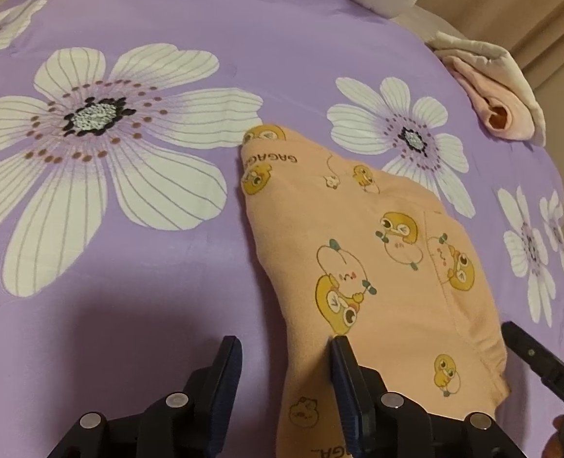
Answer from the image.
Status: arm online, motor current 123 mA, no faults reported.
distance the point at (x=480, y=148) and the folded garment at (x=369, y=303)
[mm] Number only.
430

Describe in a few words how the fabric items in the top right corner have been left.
Folded and stacked

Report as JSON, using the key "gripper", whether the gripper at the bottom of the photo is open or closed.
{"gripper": "open"}

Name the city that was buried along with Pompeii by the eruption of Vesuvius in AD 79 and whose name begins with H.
The city was Herculaneum.

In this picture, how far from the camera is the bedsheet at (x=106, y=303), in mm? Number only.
125

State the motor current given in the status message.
The motor current is 123 mA.

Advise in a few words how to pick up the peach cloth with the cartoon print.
Pinch an edge gently and lift slowly

